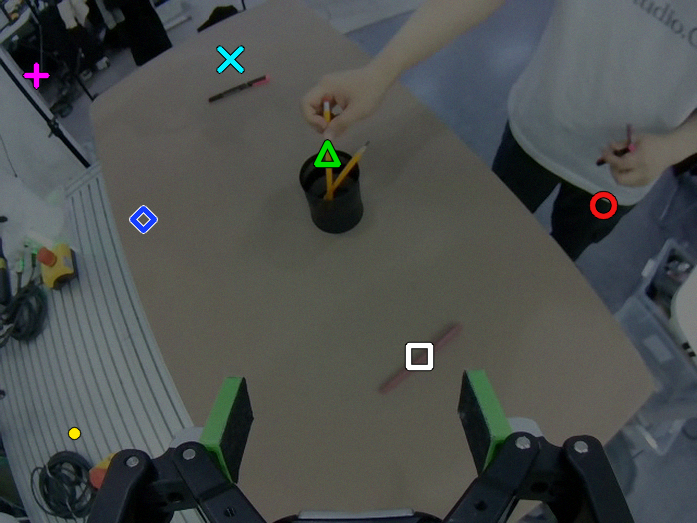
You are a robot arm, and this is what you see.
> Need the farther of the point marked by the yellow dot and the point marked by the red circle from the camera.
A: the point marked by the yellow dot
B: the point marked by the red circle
B
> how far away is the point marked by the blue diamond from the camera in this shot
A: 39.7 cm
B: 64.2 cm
B
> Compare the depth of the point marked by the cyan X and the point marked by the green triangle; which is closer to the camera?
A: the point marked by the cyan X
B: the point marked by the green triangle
B
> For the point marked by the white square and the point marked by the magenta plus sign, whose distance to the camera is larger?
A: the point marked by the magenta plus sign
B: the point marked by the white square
A
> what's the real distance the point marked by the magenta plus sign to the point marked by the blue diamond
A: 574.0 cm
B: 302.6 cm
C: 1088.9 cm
B
